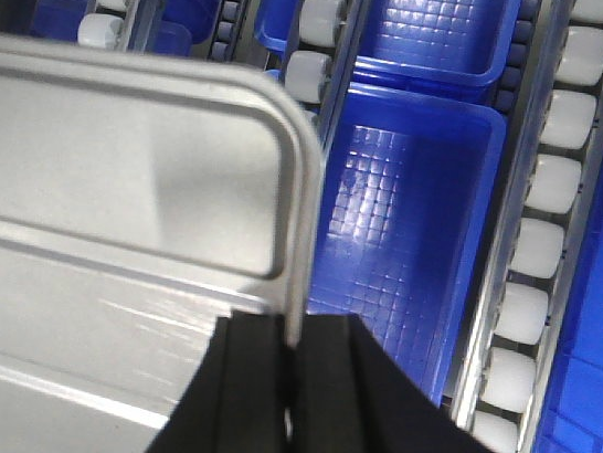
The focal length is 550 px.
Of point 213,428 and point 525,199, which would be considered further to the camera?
point 525,199

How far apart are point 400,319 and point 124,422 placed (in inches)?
27.36

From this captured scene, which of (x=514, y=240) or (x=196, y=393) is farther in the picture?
(x=514, y=240)

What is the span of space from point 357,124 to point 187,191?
28.10 inches

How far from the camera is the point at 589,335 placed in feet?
1.244

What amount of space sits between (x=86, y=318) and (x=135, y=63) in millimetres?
85

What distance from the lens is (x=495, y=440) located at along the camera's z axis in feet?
1.008

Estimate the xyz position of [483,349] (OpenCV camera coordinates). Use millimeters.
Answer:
(98, 67, 305)

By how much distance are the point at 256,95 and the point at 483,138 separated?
481 mm

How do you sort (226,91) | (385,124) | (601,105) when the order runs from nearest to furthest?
(226,91) < (601,105) < (385,124)

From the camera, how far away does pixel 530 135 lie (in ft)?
1.014

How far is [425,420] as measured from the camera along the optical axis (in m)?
0.083

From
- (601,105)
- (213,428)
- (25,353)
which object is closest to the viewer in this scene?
(213,428)

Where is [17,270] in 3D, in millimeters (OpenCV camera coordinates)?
(-94, 14, 178)

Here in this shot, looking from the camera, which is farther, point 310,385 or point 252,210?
point 252,210

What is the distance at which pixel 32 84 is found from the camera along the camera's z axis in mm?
154

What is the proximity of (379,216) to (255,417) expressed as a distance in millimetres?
748

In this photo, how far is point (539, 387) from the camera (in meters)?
0.303

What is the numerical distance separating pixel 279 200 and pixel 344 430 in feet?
0.233

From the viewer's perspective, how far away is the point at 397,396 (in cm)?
9.0

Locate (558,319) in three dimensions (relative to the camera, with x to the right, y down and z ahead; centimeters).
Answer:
(13.8, 5.0, 30.3)

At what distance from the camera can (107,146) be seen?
0.505 ft

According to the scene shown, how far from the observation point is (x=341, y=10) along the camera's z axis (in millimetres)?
317
